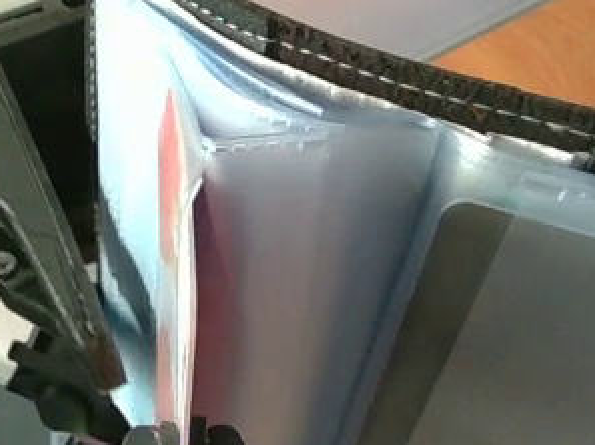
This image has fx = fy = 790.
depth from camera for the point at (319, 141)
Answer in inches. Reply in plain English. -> The point at (319, 141) appears at a camera distance of 3.9 inches.
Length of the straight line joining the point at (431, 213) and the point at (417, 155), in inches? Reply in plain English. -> Going straight from the point at (431, 213) to the point at (417, 155) covers 0.4 inches.
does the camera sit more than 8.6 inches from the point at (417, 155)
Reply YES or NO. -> NO
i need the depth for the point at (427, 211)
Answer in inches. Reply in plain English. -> The camera's distance to the point at (427, 211) comes out to 4.3 inches.
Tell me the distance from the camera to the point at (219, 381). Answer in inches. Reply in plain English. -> Seen from the camera, the point at (219, 381) lies at a depth of 4.5 inches.
